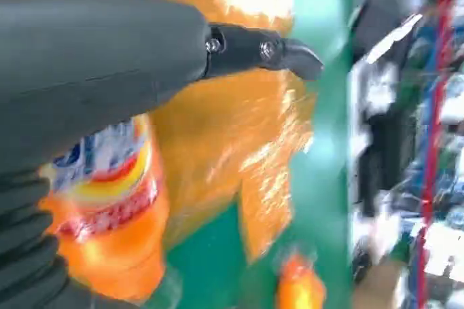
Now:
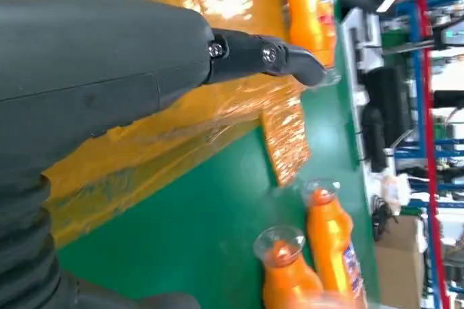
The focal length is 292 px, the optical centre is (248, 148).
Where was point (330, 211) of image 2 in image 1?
[304, 288]
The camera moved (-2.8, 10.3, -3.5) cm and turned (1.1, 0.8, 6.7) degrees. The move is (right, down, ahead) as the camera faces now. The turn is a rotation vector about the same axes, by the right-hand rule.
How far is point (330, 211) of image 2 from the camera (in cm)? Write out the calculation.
Match in image 1: (304, 288)
Lens distortion: small
With the camera's turn undone = (304, 288) rotated by (-1.1, -0.8, -6.7) degrees = (317, 287)
Parallax in y = 287 - 211 = 76 px
Pixels from centre = 287 - 148 = 139 px
Depth = (focal length * move down - pixels from centre * move ahead) / parallax = (292 * 10.3 - 139 * (-3.5)) / 76 = (3007.6 - (-486.5)) / 76 = 3494.1 / 76 = 46.0 cm
